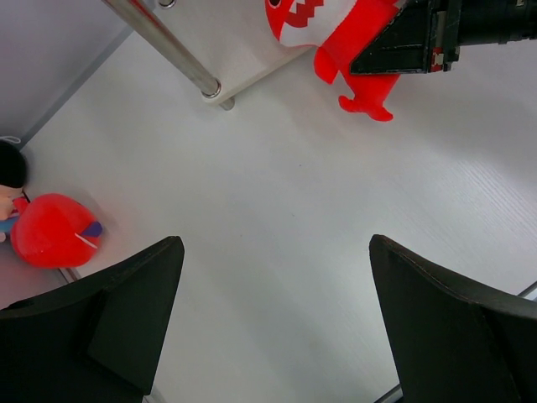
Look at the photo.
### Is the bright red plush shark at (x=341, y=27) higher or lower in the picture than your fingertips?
higher

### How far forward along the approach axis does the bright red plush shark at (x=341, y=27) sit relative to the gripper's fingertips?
about 0.269 metres

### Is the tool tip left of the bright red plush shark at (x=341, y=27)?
yes

